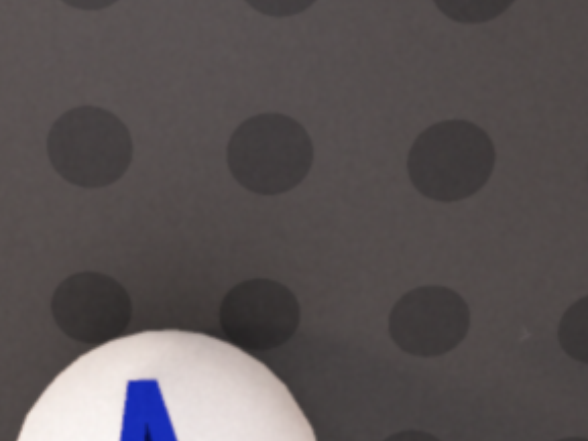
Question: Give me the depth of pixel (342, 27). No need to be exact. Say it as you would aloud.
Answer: fifteen centimetres

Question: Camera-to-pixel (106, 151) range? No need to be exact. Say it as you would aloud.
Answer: fifteen centimetres

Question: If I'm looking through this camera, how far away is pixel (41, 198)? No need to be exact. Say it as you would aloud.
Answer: sixteen centimetres

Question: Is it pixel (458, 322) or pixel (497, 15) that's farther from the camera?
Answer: pixel (458, 322)

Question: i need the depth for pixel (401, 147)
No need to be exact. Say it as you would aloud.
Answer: sixteen centimetres

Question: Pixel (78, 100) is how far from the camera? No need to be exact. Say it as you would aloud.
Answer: fifteen centimetres

